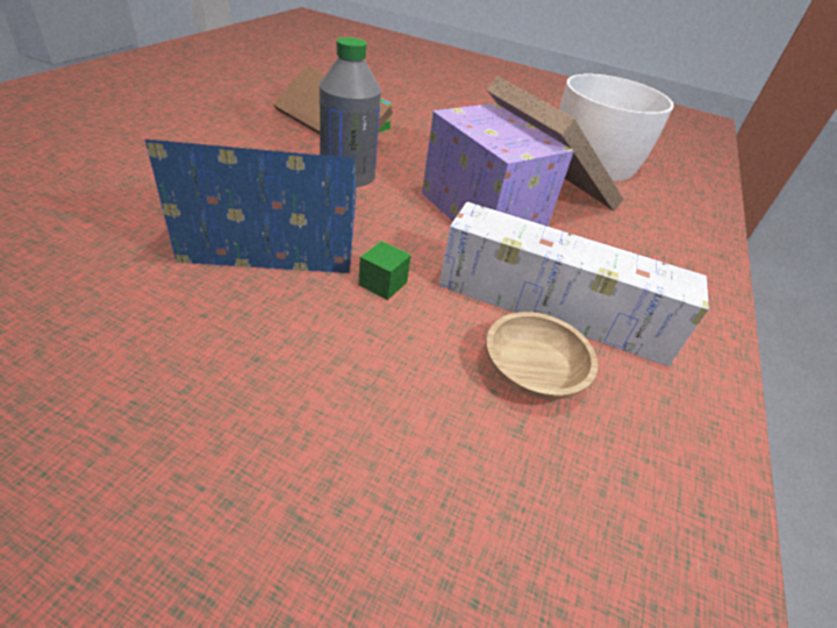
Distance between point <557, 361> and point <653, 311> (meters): 0.085
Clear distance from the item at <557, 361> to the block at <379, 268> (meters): 0.094
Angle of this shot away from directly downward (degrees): 48
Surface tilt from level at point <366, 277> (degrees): 90
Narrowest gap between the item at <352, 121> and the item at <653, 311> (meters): 0.163
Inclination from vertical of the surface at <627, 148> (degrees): 4
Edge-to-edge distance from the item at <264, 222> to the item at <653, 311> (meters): 0.082
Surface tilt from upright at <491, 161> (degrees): 1
